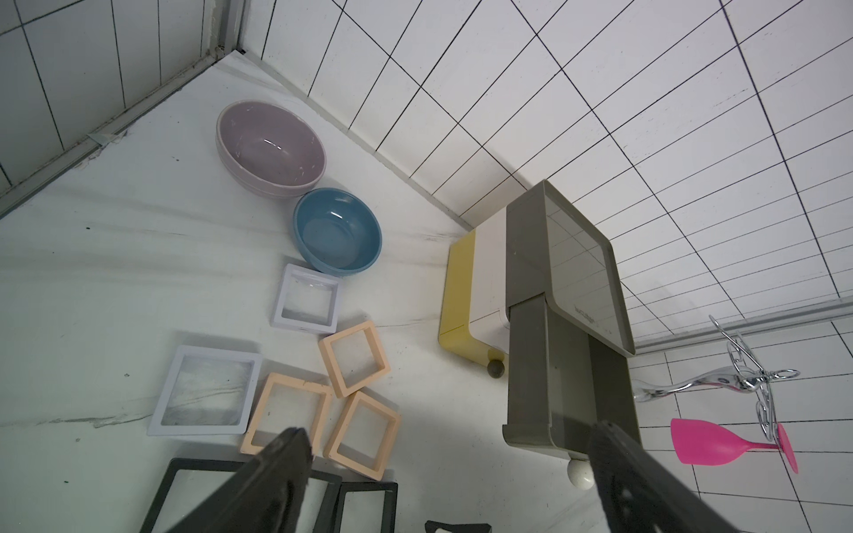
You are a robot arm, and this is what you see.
Q: How far is the blue bowl at pixel 336,226 from where the fingertips are?
A) 76.4 cm
B) 38.5 cm
A: B) 38.5 cm
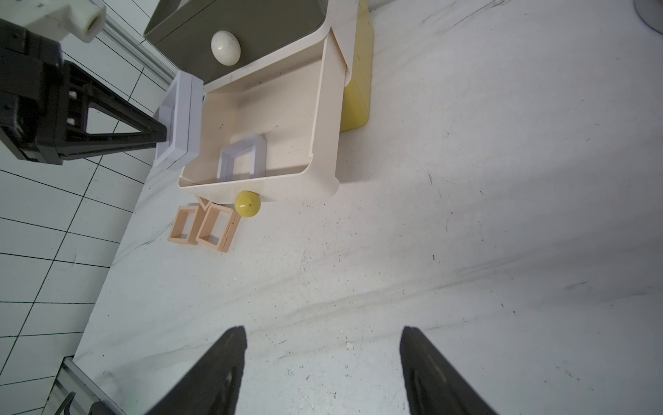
Q: How far is the yellow knob at pixel 247,201 from where the fingertips are?
A) 19.4 cm
B) 39.6 cm
A: A) 19.4 cm
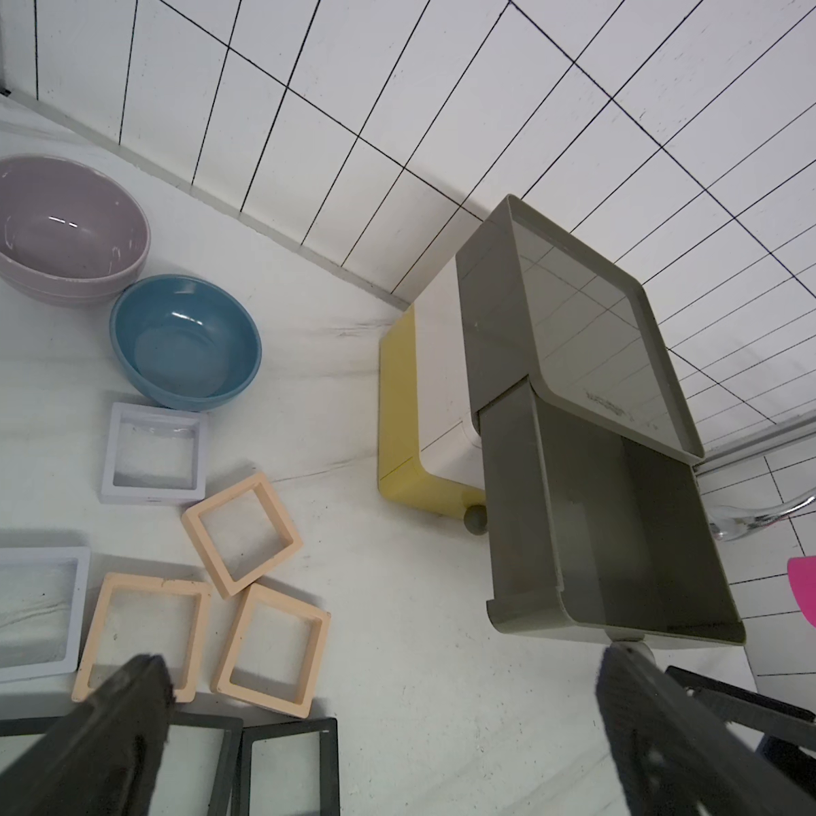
Q: How far is the lilac bowl at pixel 56,225 from where the fingertips are?
A) 63.7 cm
B) 43.9 cm
A: B) 43.9 cm
